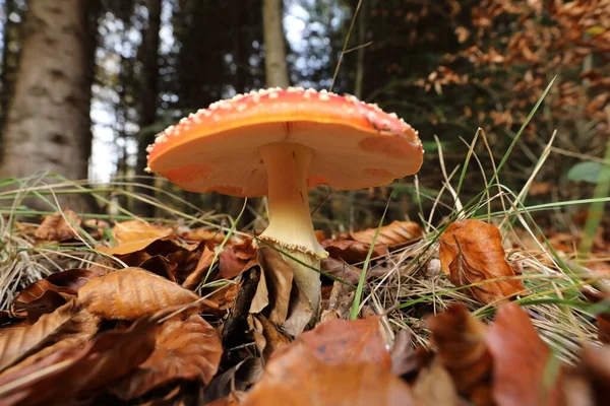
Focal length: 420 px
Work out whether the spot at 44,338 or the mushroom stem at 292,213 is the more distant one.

The mushroom stem at 292,213 is further.

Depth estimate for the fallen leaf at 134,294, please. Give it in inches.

The camera is 7.0 in from the fallen leaf at 134,294.

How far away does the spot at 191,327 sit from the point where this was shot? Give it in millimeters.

I'd estimate 167 mm.

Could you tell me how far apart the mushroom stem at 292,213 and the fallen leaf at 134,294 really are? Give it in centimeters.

approx 8.4 cm

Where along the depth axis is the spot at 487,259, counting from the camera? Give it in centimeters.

That's 19.7 cm.

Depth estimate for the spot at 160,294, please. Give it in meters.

Approximately 0.181 m.

